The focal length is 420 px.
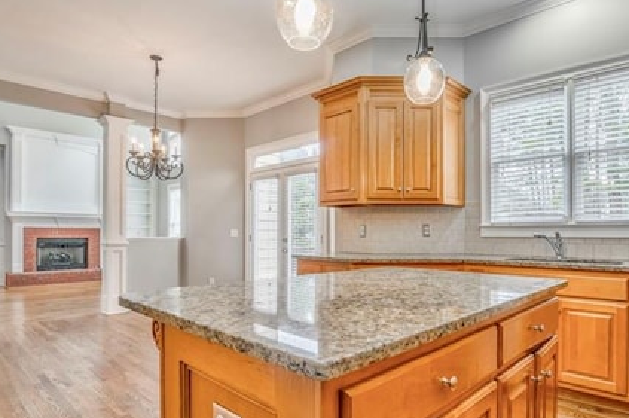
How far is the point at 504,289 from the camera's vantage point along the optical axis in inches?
58.4

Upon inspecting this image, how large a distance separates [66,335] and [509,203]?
455cm

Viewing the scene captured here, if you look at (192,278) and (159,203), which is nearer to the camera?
(192,278)

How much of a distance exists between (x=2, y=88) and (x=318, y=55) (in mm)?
3670

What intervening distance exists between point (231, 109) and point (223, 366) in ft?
19.0

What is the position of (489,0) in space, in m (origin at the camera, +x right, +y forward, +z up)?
(1.42, 3.41, 1.68)

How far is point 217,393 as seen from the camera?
0.97 meters

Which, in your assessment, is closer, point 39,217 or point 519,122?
point 519,122

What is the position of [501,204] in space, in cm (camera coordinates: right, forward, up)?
(162, 358, 4)

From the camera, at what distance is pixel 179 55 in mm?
4466

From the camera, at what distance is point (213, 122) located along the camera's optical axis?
641 cm

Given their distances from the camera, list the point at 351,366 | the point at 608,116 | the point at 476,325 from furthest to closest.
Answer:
the point at 608,116, the point at 476,325, the point at 351,366

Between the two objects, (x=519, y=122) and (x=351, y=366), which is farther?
(x=519, y=122)

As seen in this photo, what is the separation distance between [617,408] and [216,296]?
107 inches

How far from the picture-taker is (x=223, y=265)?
6283 mm

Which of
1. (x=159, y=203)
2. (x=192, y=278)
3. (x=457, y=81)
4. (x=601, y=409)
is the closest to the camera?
(x=601, y=409)

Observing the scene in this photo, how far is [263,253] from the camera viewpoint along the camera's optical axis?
19.3 ft

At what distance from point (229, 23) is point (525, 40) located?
254 cm

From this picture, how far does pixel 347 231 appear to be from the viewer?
415cm

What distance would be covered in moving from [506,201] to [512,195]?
69 millimetres

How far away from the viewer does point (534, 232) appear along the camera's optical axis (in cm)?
337

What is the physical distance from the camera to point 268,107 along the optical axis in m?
5.93

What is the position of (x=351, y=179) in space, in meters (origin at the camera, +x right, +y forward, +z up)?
(0.33, 3.74, 0.26)
